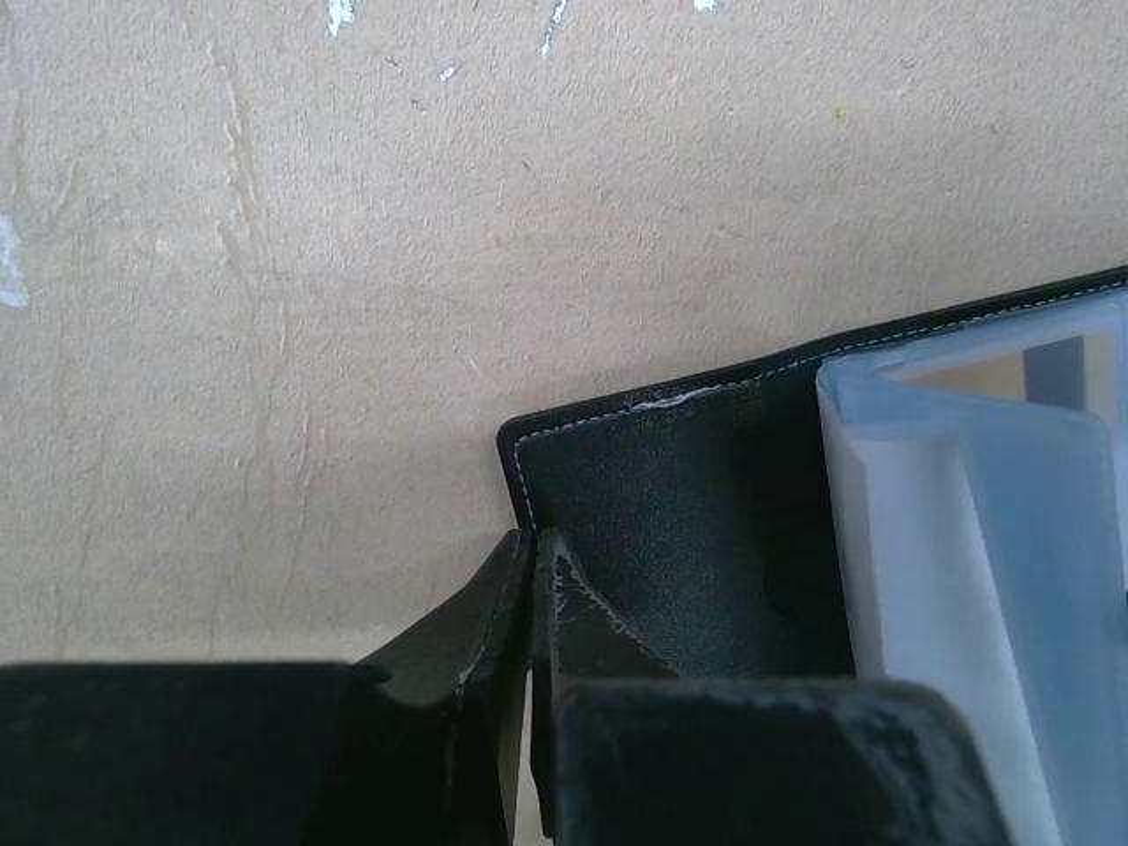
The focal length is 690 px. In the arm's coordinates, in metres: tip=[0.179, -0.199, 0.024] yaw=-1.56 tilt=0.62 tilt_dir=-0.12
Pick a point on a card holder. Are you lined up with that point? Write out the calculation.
Card holder: pixel (973, 439)
Going straight down, the gripper lands at: (532, 524)
Gap right in the picture ≈ 0.082 m
Gap up in the picture ≈ 0.026 m
Picture right, in the arm's axes = (cos(yaw), sin(yaw)) = (cos(-1.56), sin(-1.56)) = (0.011, -1.000)
Picture up, in the arm's axes = (-sin(yaw), cos(yaw)) = (1.000, 0.011)
Move = gap right × picture right + gap up × picture up = 0.082 × (0.011, -1.000) + 0.026 × (1.000, 0.011) = (0.027, -0.082) m
Target = tip + move = (0.179, -0.199) + (0.027, -0.082) = (0.206, -0.281) m
Distance to move = √(0.027² + (-0.082)²) = 0.086 m
Lined up (within 0.02 m)? 0.086 ≥ 0.02, so no
